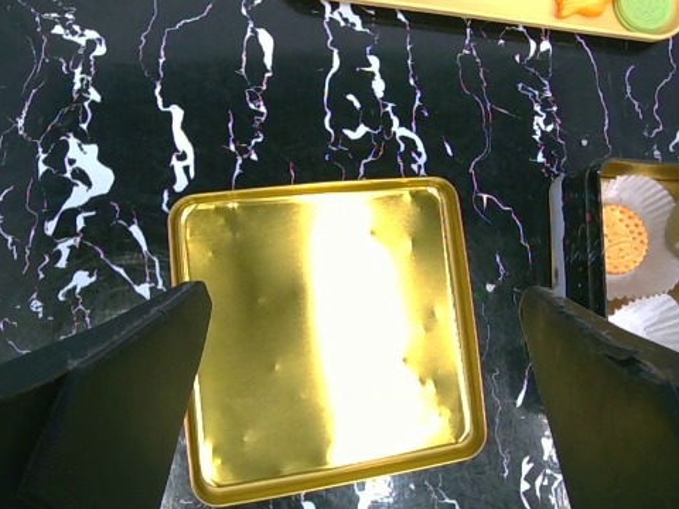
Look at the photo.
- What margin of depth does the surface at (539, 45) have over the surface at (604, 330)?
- Along the optical axis, the surface at (539, 45) lies beyond the surface at (604, 330) by 26.9cm.
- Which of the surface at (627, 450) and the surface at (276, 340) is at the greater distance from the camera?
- From the camera's viewpoint, the farther of the surface at (627, 450) and the surface at (276, 340) is the surface at (276, 340).
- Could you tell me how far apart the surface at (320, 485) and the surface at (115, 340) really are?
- The surface at (320, 485) and the surface at (115, 340) are 25.7cm apart.
